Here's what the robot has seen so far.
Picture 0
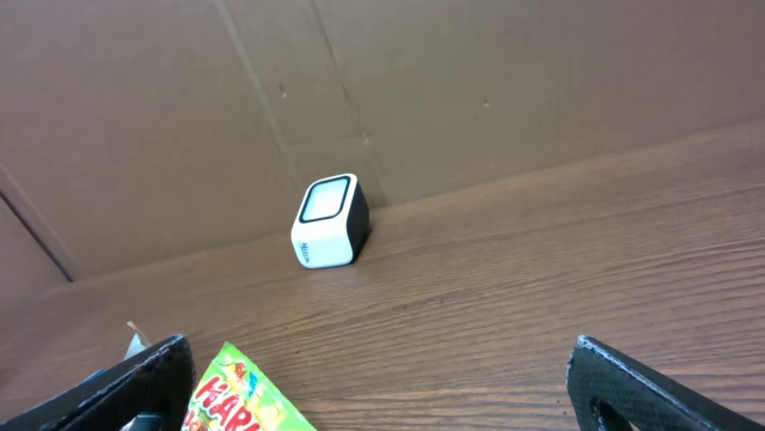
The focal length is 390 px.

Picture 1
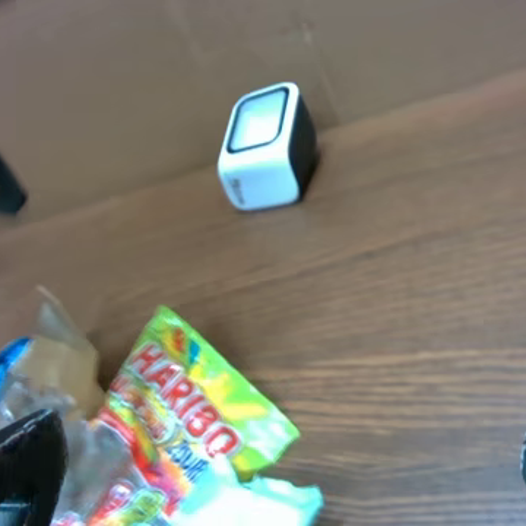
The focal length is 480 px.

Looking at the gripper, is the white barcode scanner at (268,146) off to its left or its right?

left

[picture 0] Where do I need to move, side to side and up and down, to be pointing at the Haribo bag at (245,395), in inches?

left 4.4 inches, down 7.9 inches

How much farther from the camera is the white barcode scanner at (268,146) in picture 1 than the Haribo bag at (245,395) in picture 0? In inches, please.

6.6 inches

